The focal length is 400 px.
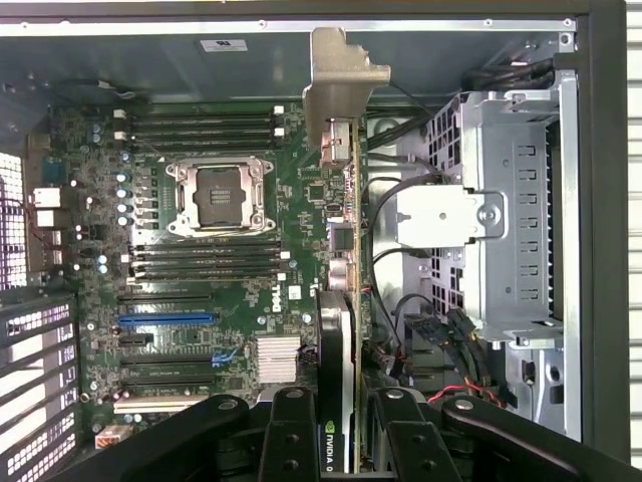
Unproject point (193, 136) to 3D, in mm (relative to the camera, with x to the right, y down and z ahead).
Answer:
(-122, -105, 378)

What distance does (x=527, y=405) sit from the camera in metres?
0.302

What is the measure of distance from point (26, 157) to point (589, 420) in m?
0.479

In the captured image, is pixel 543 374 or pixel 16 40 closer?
pixel 16 40

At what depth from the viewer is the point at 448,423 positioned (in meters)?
0.097

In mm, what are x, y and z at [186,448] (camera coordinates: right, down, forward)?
(-29, 43, 84)

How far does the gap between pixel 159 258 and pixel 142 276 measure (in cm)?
2.4

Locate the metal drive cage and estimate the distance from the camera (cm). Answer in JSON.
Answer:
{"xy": [512, 201], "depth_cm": 31.1}

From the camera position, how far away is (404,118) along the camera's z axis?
403mm

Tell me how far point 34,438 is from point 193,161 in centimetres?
26.8

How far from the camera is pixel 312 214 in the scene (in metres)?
0.385

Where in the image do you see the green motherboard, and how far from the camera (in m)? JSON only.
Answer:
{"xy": [202, 252], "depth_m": 0.380}

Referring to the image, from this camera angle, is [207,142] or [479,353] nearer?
[479,353]

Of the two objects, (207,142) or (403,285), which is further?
(403,285)

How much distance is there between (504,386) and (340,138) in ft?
0.861

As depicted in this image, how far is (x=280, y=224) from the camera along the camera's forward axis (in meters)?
0.384

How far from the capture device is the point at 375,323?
1.282 ft

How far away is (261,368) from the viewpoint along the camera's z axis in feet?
1.252

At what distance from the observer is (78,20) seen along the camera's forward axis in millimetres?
230

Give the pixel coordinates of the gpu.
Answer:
[346, 242]
